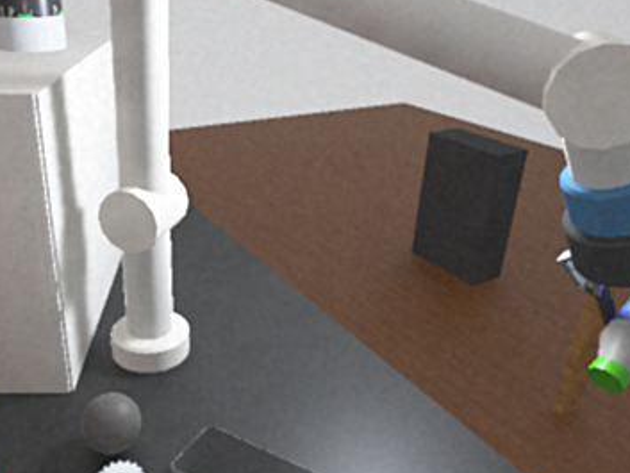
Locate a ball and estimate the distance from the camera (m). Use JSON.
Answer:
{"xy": [111, 423], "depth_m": 0.549}

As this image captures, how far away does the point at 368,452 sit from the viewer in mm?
615

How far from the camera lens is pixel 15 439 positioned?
57.8 cm

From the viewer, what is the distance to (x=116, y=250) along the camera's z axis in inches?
35.85

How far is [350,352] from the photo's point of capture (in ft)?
2.516
